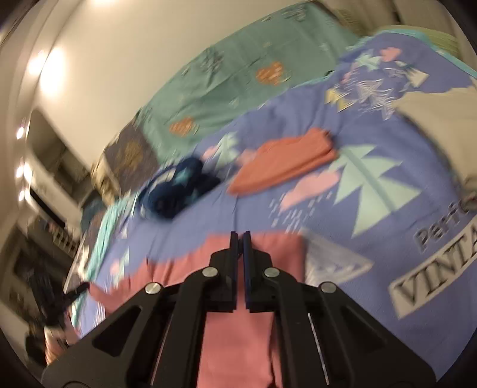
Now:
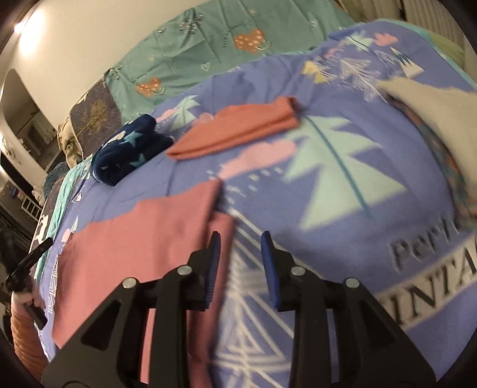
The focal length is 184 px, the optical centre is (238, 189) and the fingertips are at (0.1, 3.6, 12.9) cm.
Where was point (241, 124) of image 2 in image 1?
[290, 160]
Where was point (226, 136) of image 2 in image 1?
[279, 172]
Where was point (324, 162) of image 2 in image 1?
[362, 184]
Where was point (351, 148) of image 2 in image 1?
[380, 169]
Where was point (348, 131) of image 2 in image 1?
[376, 155]
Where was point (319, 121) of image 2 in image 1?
[353, 150]
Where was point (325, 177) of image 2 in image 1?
[364, 195]
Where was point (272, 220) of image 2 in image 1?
[331, 234]
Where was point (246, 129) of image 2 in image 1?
[296, 164]
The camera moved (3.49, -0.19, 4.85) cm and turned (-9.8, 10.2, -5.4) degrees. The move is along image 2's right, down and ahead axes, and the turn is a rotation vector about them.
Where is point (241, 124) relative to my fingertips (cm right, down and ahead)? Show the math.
Match in image 1: (290, 160)
Lens distortion: too large to triangulate
Estimated depth ≈ 23.7 cm
Right of the camera ≈ 0.3 cm
Down from the camera ≈ -8.7 cm
From the fingertips = (right, down, depth) - fingertips = (0.3, -8.7, 23.7) - (0.1, 3.6, 12.9) = (0.2, -12.3, 10.8) cm
Between the fingers? no
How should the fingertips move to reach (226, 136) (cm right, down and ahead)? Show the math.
Match in image 1: (279, 172)
Lens distortion: too large to triangulate
Estimated depth ≈ 23.5 cm
Right of the camera ≈ -1.6 cm
Down from the camera ≈ -7.0 cm
From the fingertips = (right, down, depth) - fingertips = (-1.6, -7.0, 23.5) - (0.1, 3.6, 12.9) = (-1.7, -10.6, 10.6) cm
Between the fingers? no
